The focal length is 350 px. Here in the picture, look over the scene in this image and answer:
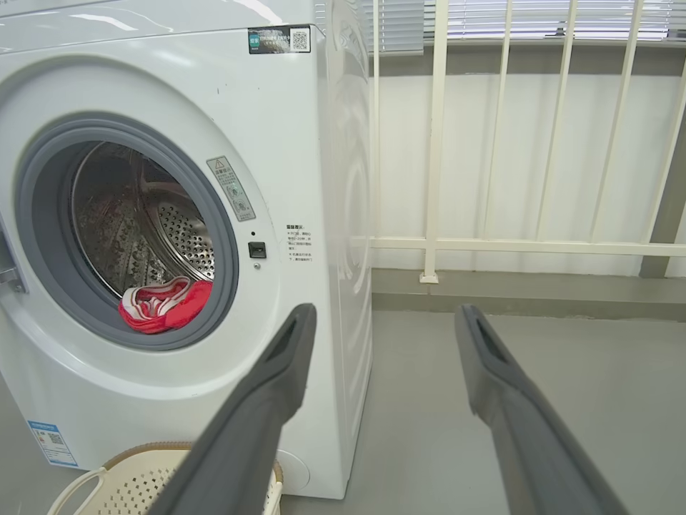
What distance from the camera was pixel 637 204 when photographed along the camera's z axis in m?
1.30

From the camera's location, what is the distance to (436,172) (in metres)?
1.30

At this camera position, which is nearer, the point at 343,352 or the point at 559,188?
the point at 343,352

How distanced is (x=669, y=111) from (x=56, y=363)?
6.287 feet

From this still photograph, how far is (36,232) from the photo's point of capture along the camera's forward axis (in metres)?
0.55

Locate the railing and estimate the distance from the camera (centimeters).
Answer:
[560, 246], 129.7 centimeters

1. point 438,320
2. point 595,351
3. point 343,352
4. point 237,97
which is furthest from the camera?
point 438,320

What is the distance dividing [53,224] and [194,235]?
0.35m

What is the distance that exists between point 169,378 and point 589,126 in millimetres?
1522

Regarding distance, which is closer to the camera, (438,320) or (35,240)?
(35,240)

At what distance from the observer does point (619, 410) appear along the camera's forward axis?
29.97 inches

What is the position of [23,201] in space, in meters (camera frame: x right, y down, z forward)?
(-0.455, -0.079, 0.529)

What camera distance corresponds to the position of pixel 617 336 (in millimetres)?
1073

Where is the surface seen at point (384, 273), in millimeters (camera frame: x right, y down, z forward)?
(182, 70, 1546)

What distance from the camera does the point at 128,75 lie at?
442 millimetres

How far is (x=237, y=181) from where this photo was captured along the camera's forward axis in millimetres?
460

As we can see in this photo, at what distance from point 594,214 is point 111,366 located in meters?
1.51

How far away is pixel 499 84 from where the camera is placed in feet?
4.13
